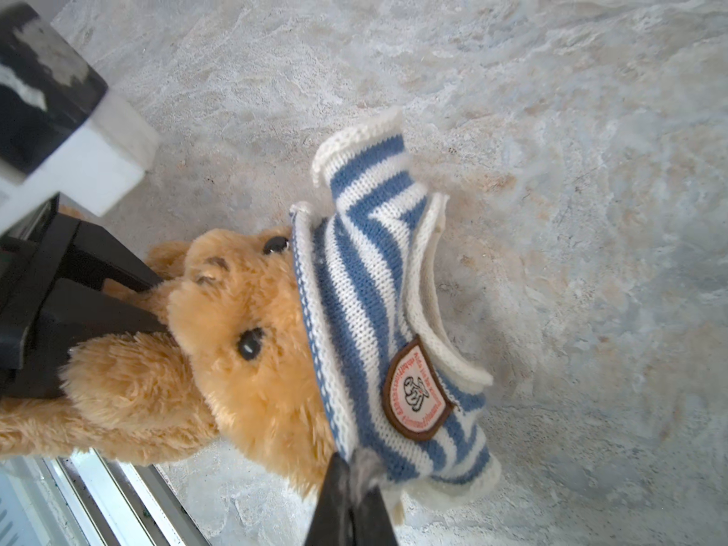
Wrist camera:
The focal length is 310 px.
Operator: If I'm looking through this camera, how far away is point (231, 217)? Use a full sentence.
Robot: From where the picture was taken, point (231, 217) is about 26.6 cm away.
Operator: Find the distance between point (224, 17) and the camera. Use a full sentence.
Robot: Measured from the camera, point (224, 17) is 33.3 cm away.
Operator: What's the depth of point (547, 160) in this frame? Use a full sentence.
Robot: From the viewpoint of this photo, point (547, 160) is 23.7 cm away.
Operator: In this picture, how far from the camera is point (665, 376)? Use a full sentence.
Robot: Looking through the camera, point (665, 376) is about 19.1 cm away.
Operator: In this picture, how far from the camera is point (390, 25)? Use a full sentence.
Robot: The distance between the lens and point (390, 25) is 29.4 cm.
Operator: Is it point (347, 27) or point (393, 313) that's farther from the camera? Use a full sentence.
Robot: In this photo, of point (347, 27) and point (393, 313), the more distant one is point (347, 27).
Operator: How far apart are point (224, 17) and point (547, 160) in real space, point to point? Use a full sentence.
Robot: As the crow flies, point (224, 17) to point (547, 160) is 34.5 cm.
